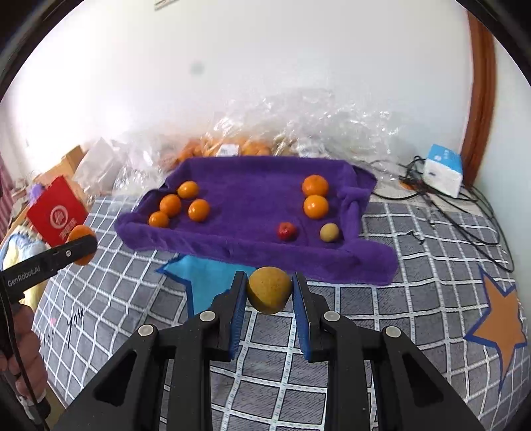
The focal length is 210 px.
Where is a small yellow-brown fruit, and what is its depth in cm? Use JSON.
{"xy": [269, 290], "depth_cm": 10.5}
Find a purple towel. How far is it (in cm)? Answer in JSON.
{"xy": [252, 186], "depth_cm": 35.6}
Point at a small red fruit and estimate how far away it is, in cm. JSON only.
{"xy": [286, 231], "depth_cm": 25.0}
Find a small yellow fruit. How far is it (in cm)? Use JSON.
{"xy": [329, 232], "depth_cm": 24.0}
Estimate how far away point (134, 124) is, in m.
0.52
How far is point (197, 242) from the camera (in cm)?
23.9
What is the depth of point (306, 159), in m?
0.35
